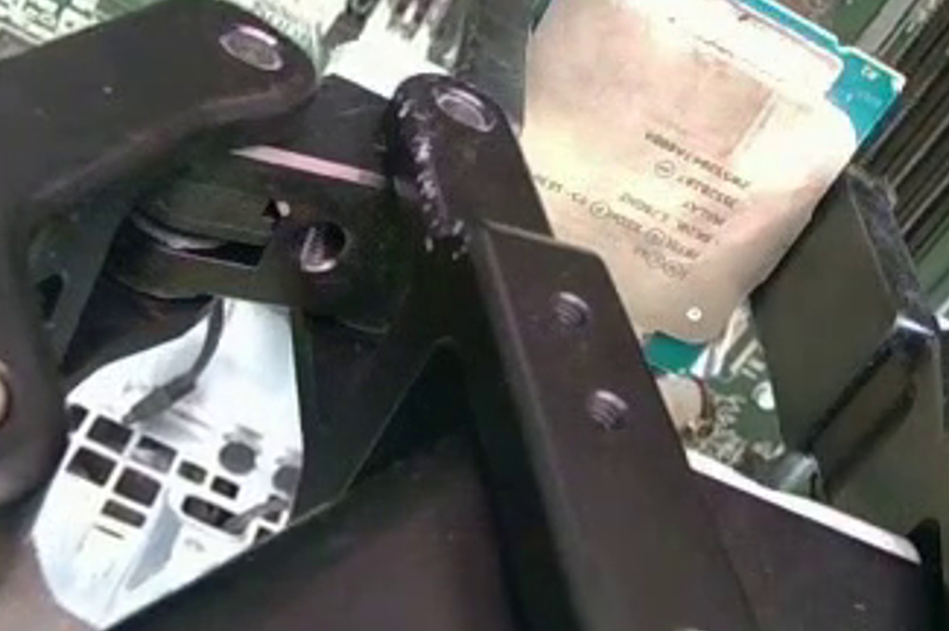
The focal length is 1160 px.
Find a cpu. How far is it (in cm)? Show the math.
Location: (696, 144)
Edge pixels: (529, 75), (799, 231)
Apparent size = √((799 − 529)² + (231 − 75)²) = 312 px
Actual size ≈ 3.9 cm
Depth = focal length × actual size ÷ apparent size = 1160 × 3.9 ÷ 312 = 14.5 cm
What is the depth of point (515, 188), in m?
0.108
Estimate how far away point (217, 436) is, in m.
0.335
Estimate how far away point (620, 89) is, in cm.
13.9
